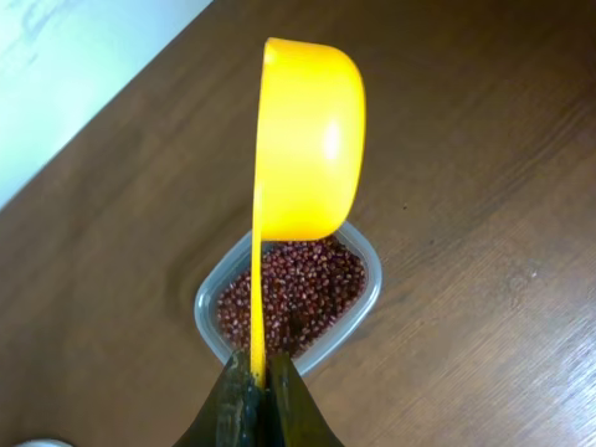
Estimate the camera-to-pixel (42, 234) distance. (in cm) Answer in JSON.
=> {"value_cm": 48.0}
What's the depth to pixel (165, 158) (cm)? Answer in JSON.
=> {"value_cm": 47.6}
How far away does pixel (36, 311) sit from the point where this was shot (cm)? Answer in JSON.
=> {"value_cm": 45.9}
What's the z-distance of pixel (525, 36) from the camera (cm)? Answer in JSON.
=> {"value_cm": 44.1}
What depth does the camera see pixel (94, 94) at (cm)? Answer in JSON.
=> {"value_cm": 48.4}
